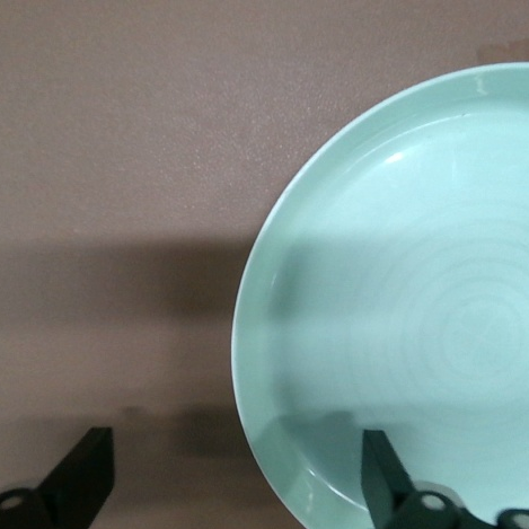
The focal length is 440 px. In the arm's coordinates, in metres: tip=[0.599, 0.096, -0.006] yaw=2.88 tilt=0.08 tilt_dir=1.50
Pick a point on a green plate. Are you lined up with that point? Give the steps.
Green plate: at (432, 293)
Spot straight below the gripper: (239, 436)
Offset right in the image ≈ 0.071 m
Offset up in the image ≈ 0.054 m
Image right, in the arm's axes = (cos(yaw), sin(yaw)) = (cos(2.88), sin(2.88)) = (-0.966, 0.259)
Image up, in the arm's axes = (-sin(yaw), cos(yaw)) = (-0.259, -0.966)
Move = offset right × image right + offset up × image up = 0.071 × (-0.966, 0.259) + 0.054 × (-0.259, -0.966) = (-0.083, -0.034) m
Target = tip + move = (0.599, 0.096) + (-0.083, -0.034) = (0.516, 0.062) m
Length of the move = √((-0.083)² + (-0.034)²) = 0.090 m
Lined up (within 0.02 m)? 0.090 ≥ 0.02, so no
